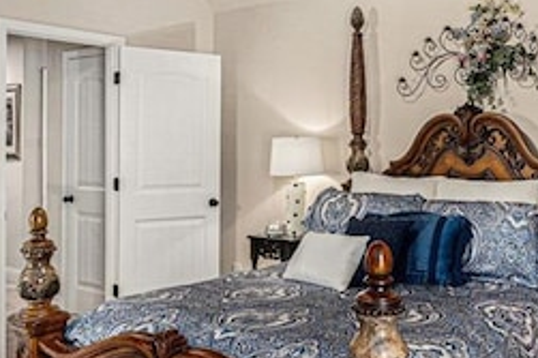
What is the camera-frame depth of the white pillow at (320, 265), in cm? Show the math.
Edge pixels: (295, 249), (362, 265)
Actual size across the view ≈ 31.5 cm
Size in the image = sqrt((362 - 295)^2 + (265 - 249)^2) = 69 px
Focal length ≈ 690 px
Distance = focal length * actual size / size in the image = 690 * 31.5 / 69 = 315.0 cm
